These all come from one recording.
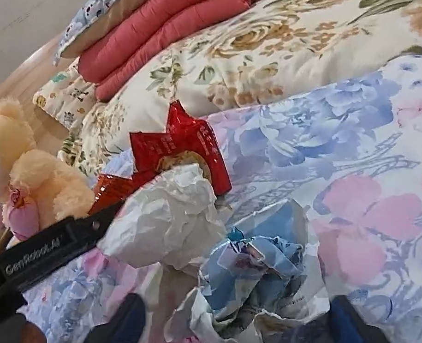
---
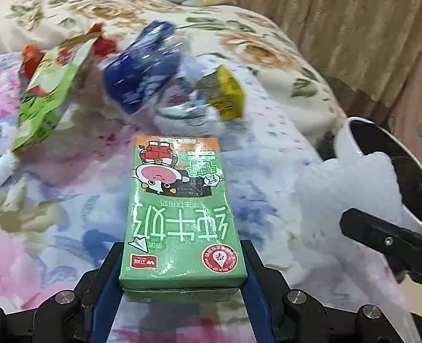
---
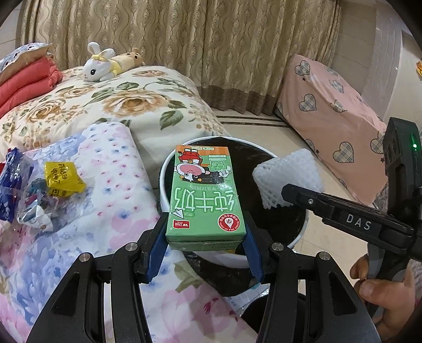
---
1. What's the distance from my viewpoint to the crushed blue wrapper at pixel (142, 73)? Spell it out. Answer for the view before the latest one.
Eighteen centimetres
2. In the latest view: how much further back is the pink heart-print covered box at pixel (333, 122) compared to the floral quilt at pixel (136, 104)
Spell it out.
Seventy-one centimetres
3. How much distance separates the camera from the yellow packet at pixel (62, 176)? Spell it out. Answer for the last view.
Fifteen centimetres
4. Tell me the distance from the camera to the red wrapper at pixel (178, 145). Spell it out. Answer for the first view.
Twenty centimetres
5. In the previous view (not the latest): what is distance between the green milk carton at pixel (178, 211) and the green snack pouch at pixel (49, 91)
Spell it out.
Fourteen centimetres
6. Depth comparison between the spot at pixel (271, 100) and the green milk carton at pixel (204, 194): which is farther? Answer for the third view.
The spot at pixel (271, 100)
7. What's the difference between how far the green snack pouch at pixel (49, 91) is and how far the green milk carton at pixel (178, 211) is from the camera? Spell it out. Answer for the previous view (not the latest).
Five centimetres
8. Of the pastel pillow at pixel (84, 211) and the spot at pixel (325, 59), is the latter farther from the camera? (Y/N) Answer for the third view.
Y
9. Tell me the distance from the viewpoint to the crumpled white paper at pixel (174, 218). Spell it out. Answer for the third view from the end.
Fifteen centimetres
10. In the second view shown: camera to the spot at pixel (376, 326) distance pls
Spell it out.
Six centimetres
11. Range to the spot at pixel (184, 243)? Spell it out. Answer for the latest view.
Nine centimetres
